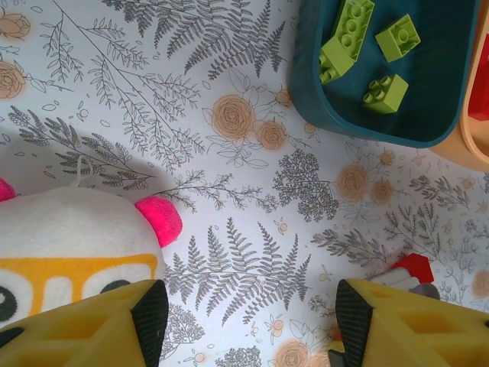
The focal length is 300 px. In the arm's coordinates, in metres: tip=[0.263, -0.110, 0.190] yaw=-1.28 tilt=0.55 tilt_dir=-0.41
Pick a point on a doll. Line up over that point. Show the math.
Doll: pixel (69, 237)
Going straight down, the gripper lands at: (182, 222)
Gap right in the picture ≈ -0.068 m
Gap up in the picture ≈ 0.004 m
Picture right, in the arm's axes = (cos(yaw), sin(yaw)) = (cos(-1.28), sin(-1.28)) = (0.287, -0.958)
Picture up, in the arm's axes = (-sin(yaw), cos(yaw)) = (0.958, 0.287)
Move = gap right × picture right + gap up × picture up = -0.068 × (0.287, -0.958) + 0.004 × (0.958, 0.287) = (-0.016, 0.066) m
Goal = tip + move = (0.263, -0.110) + (-0.016, 0.066) = (0.247, -0.044) m
Length of the move = √((-0.016)² + 0.066²) = 0.068 m
Lined up already (within 0.02 m)? 0.068 ≥ 0.02, so no
